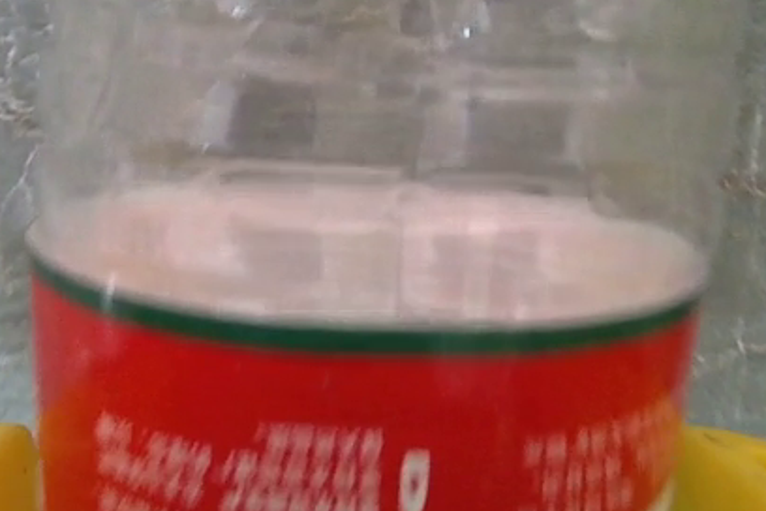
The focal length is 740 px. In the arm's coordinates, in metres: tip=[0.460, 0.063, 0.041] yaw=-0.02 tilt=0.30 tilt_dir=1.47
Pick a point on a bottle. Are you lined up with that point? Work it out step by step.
Bottle: pixel (387, 91)
Going straight down, the gripper lands at: (350, 459)
Error right in the picture ≈ 0.006 m
Error up in the picture ≈ 0.046 m
Picture right, in the arm's axes = (cos(yaw), sin(yaw)) = (cos(-0.02), sin(-0.02)) = (1.000, -0.020)
Picture up, in the arm's axes = (-sin(yaw), cos(yaw)) = (0.020, 1.000)
Move = error right × picture right + error up × picture up = 0.006 × (1.000, -0.020) + 0.046 × (0.020, 1.000) = (0.007, 0.046) m
New position = tip + move = (0.460, 0.063) + (0.007, 0.046) = (0.467, 0.109) m
Distance to move = √(0.007² + 0.046²) = 0.047 m
Lined up (within 0.02 m)? 0.047 ≥ 0.02, so no
